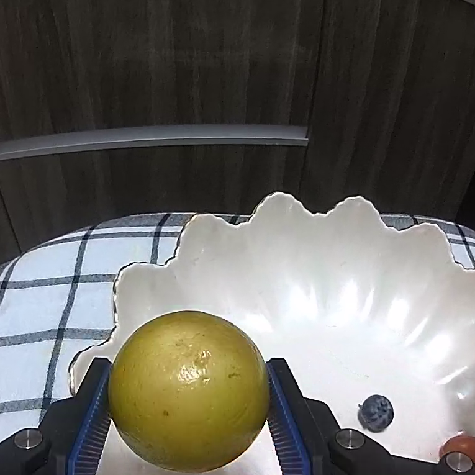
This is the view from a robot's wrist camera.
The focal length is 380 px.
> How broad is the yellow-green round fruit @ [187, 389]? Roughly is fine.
4 cm.
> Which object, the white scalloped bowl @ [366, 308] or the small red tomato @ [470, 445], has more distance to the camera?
The white scalloped bowl.
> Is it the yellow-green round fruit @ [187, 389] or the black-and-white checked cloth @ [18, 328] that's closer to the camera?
The yellow-green round fruit.
